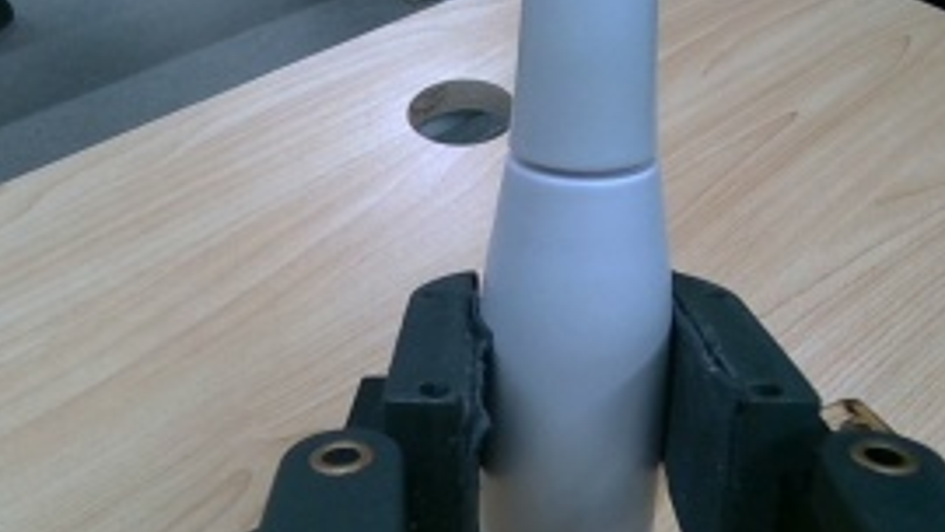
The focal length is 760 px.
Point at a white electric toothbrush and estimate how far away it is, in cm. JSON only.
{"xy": [575, 295], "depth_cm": 8.7}
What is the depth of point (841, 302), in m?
0.266
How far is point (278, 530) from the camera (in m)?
0.062
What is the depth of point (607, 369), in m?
0.090
